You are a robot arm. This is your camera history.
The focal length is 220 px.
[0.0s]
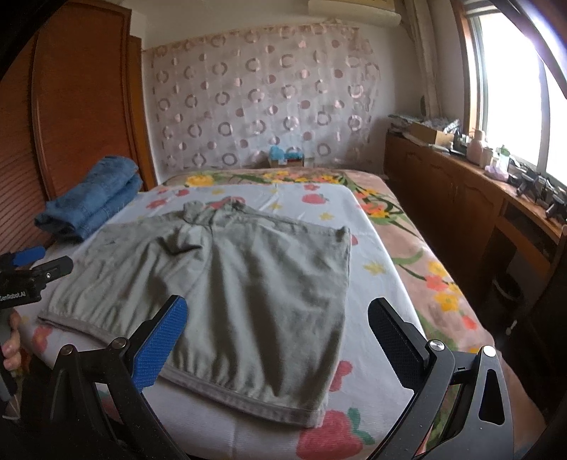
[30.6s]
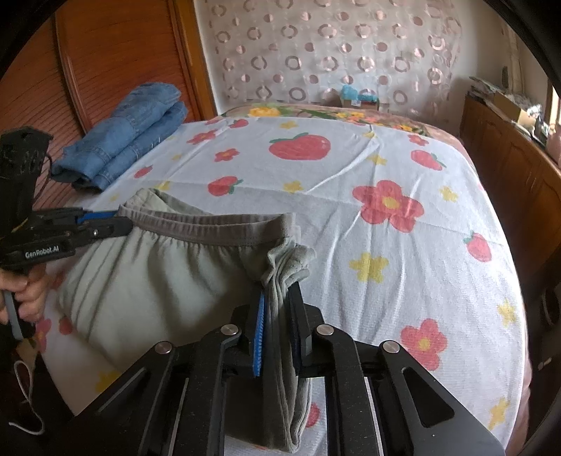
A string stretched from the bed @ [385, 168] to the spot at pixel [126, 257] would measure 27.0 cm.
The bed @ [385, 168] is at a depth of 20.9 cm.
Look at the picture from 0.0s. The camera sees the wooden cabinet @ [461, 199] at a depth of 94.1 cm.
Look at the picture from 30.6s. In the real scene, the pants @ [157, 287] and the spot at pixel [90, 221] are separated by 9.9 cm, point to point.
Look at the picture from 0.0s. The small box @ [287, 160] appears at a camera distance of 191.7 cm.
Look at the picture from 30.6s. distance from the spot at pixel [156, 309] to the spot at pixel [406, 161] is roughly 28.9 cm
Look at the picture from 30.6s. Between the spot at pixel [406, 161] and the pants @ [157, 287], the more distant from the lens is the spot at pixel [406, 161].
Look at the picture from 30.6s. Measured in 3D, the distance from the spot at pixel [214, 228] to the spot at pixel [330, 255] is 8.1 cm.
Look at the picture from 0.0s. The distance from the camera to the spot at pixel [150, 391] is 11.9 cm.
